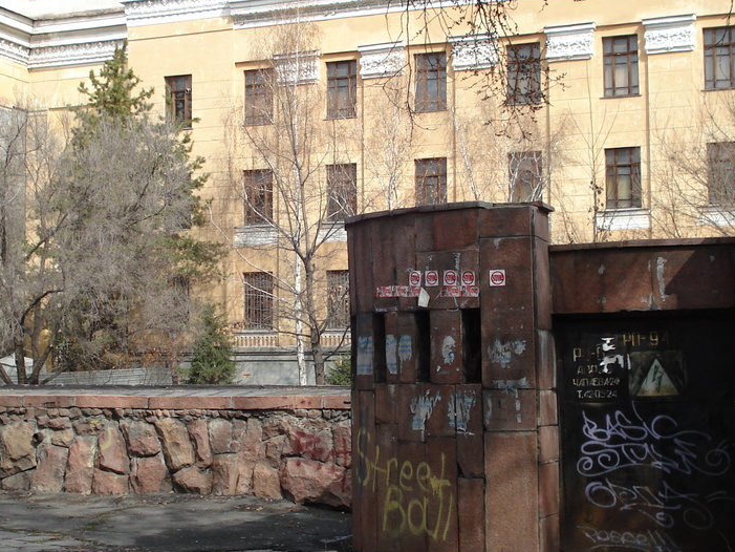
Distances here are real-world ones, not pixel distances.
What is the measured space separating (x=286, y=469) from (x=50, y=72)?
32691 millimetres

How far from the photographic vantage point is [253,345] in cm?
3489

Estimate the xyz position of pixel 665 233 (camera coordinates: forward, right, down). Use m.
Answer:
(29.48, 7.98, -1.15)

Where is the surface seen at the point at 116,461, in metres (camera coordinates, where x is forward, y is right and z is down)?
(11.56, -2.68, 1.98)

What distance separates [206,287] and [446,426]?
2796cm

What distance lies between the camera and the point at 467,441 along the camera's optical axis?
7.75 metres

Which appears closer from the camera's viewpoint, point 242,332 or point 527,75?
point 527,75

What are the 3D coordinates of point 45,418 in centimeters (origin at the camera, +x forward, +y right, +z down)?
(1189, -355, 157)

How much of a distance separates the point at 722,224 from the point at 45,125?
17416mm

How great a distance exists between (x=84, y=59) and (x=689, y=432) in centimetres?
3552

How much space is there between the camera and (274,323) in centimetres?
3474

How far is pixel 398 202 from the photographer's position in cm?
3153

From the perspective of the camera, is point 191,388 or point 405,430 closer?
point 405,430

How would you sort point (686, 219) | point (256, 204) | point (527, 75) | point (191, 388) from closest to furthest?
point (527, 75)
point (191, 388)
point (686, 219)
point (256, 204)

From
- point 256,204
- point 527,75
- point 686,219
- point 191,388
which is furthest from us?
point 256,204

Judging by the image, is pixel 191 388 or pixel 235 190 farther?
pixel 235 190

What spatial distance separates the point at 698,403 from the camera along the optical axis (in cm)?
810

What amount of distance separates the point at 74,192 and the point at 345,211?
7.86m

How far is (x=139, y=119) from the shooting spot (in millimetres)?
32462

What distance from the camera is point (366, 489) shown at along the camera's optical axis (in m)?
8.29

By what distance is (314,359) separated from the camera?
3220cm

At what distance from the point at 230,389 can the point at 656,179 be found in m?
20.1

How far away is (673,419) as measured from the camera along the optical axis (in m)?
8.14
